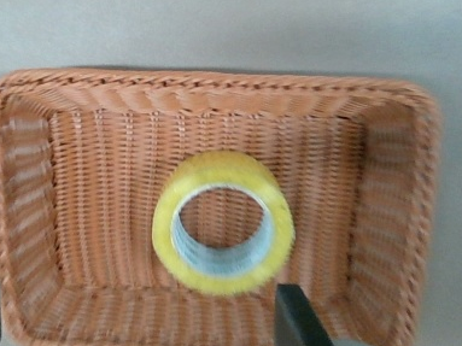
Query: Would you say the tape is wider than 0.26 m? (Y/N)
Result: N
